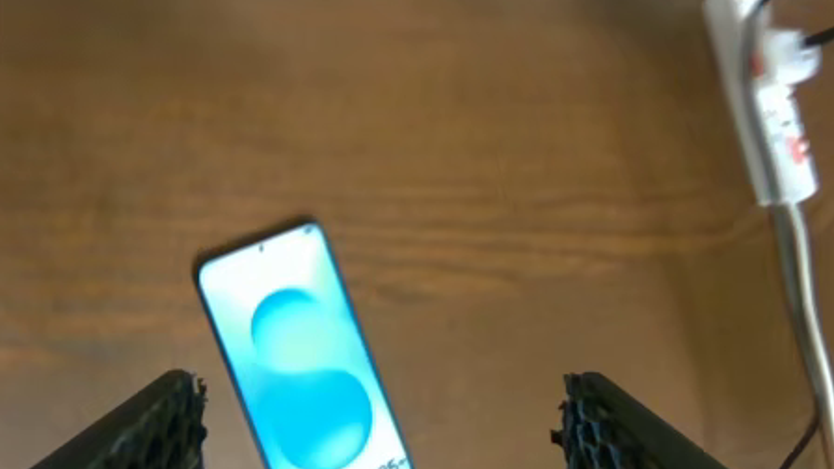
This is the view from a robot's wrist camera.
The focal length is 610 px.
How much reach is still needed along the approach axis to get level with the phone at (270,283)? No need to be exact. 20 centimeters
State the lateral offset of the phone at (270,283) with respect to the gripper tips. No need to be exact. 6 centimeters to the left
